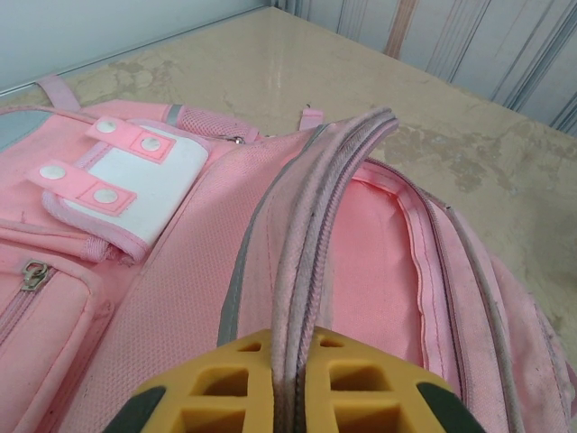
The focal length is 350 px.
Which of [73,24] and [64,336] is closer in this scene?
[64,336]

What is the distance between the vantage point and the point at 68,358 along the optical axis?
0.603 ft

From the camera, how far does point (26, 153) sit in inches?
9.74

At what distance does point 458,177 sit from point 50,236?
389 mm

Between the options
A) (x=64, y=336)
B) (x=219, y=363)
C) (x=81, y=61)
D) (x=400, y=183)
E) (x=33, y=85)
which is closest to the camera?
(x=219, y=363)

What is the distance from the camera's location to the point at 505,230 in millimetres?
348

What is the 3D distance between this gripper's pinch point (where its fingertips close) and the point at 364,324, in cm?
11.7

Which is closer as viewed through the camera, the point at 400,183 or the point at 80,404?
the point at 80,404

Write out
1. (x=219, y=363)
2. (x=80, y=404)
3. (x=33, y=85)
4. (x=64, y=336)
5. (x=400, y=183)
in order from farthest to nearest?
(x=33, y=85) > (x=400, y=183) > (x=64, y=336) > (x=80, y=404) > (x=219, y=363)

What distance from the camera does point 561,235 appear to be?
351 millimetres

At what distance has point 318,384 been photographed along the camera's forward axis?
2.50 inches

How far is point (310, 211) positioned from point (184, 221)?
15.6cm

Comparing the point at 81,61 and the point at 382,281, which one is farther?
the point at 81,61

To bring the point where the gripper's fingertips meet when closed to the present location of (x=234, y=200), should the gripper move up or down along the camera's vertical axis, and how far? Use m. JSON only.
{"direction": "up", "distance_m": 0.043}

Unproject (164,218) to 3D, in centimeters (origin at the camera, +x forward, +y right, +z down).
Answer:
(22.8, -7.8, 0.3)

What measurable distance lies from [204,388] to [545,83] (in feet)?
2.106

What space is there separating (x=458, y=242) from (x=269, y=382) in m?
0.190

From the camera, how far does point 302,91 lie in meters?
0.478

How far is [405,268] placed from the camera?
0.216 m

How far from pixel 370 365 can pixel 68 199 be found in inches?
8.73

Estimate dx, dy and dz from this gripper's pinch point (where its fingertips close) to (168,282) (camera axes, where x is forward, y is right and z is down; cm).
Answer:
(9.6, -6.4, 0.3)

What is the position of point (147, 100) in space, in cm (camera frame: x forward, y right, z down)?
(43.0, -16.9, -14.0)

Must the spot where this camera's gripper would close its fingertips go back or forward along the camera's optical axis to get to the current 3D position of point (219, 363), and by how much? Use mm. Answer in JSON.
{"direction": "back", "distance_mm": 21}

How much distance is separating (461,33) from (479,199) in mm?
329

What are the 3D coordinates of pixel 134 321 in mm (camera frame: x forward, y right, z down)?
(177, -76, 54)

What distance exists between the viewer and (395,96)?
1.627 feet

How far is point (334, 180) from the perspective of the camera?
8.8 cm
